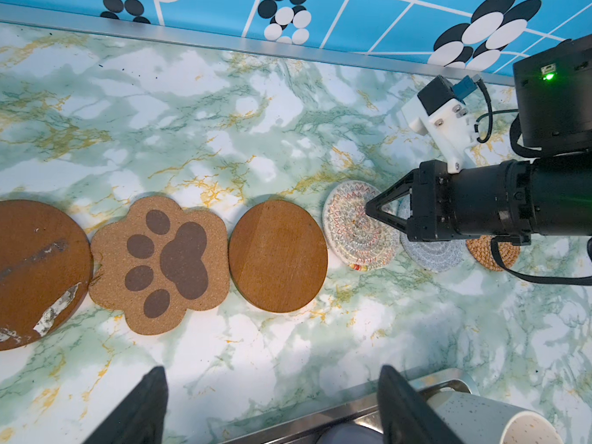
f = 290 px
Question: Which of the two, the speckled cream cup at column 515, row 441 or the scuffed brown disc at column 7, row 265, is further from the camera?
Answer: the speckled cream cup

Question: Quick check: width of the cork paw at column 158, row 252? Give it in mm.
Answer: 115 mm

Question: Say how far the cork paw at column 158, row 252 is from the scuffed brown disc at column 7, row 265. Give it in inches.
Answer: 4.5 in

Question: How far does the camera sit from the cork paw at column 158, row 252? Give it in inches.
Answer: 10.8 in

